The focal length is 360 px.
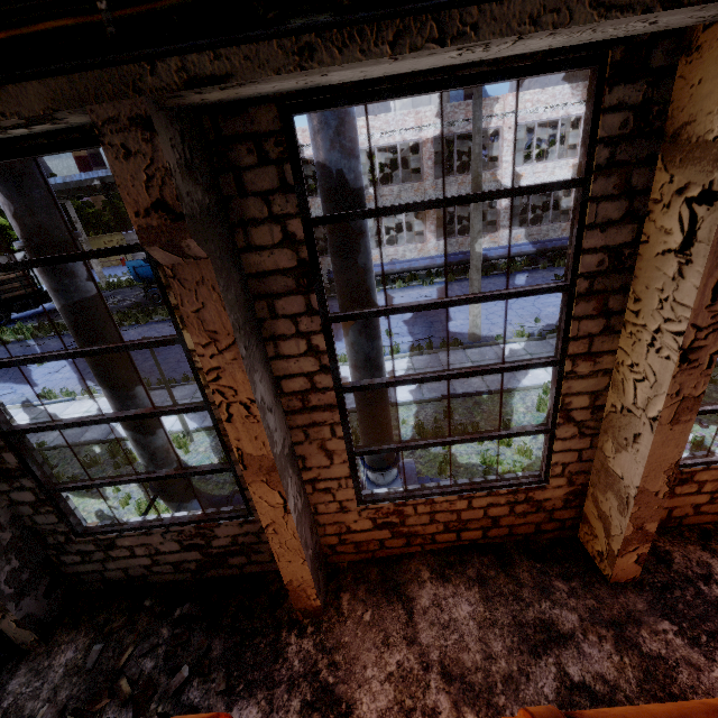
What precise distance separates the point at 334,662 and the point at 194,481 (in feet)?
18.9

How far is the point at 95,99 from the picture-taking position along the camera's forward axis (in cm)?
234

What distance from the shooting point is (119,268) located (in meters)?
44.4

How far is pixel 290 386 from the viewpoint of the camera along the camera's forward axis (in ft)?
14.8

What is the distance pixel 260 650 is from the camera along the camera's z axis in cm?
518

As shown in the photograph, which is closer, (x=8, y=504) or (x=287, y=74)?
(x=287, y=74)

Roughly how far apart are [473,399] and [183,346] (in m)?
8.41

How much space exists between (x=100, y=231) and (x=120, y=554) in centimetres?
6444

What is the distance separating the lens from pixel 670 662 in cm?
438

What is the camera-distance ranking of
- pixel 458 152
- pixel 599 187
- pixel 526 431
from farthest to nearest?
pixel 458 152
pixel 526 431
pixel 599 187

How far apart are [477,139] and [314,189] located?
4137 centimetres

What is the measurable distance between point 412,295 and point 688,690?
17.2 meters

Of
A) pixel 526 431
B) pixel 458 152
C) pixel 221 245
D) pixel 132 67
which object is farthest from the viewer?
pixel 458 152

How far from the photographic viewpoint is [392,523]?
18.7 ft

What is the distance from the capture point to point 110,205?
185 ft

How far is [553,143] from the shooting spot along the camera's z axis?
150ft

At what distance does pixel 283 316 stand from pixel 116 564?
17.7 ft

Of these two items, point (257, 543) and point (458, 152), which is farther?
point (458, 152)

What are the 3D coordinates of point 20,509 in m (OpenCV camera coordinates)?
(-5.06, 2.26, 5.37)

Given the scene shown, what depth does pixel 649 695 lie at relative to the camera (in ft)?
13.7

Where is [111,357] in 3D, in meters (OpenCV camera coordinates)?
(-3.75, -0.03, 5.45)

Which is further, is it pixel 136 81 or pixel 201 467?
pixel 201 467

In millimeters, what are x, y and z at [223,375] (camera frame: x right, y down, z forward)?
(-1319, 159, 3502)
